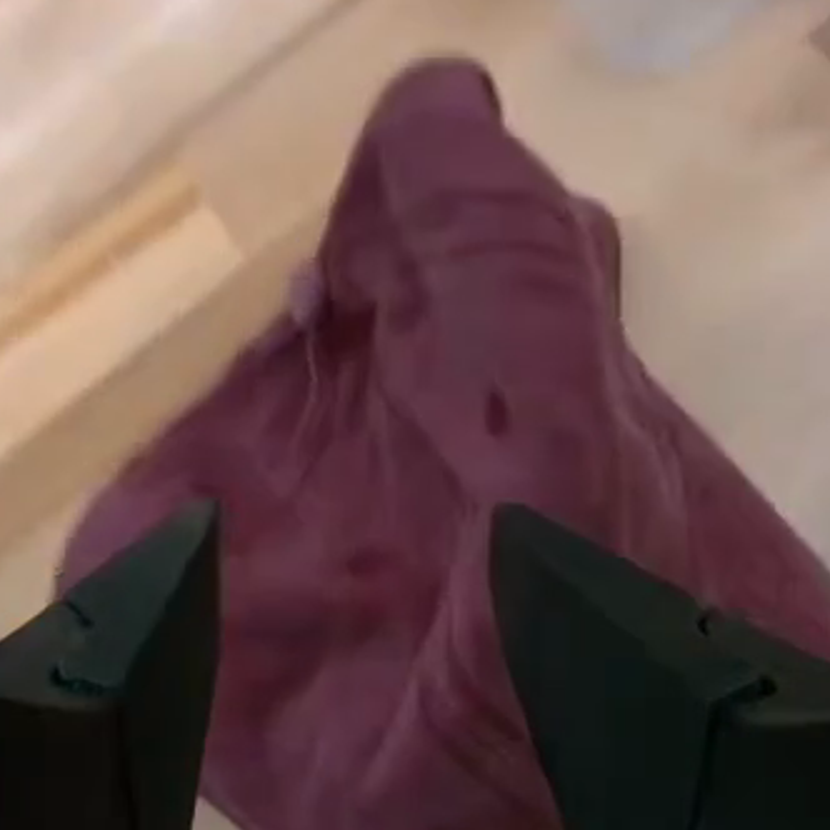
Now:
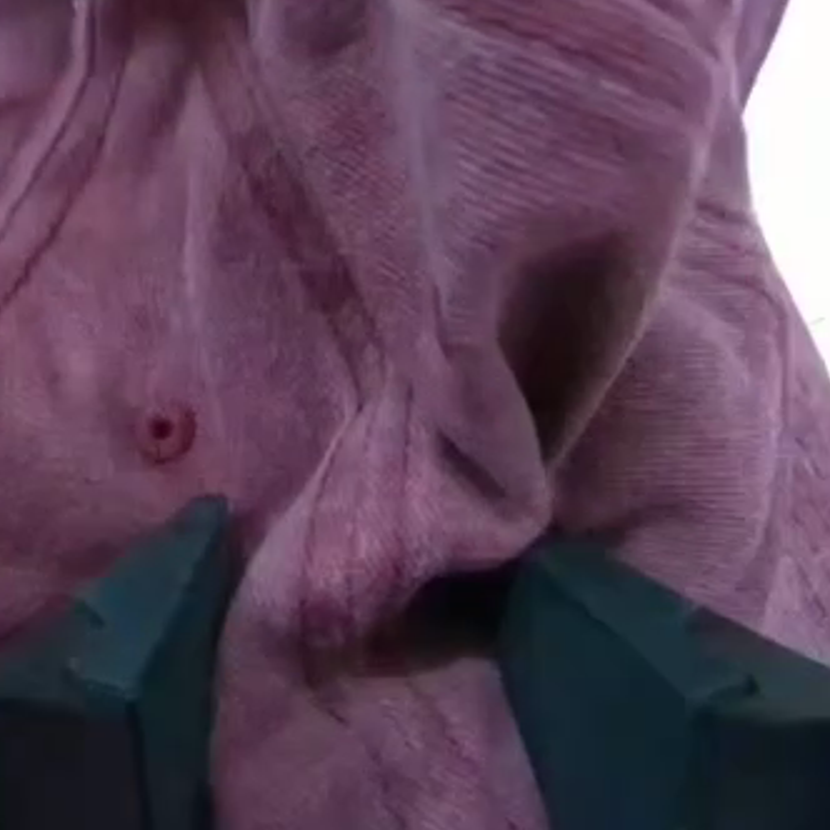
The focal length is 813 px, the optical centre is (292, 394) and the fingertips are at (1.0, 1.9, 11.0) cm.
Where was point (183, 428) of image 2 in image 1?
[376, 573]
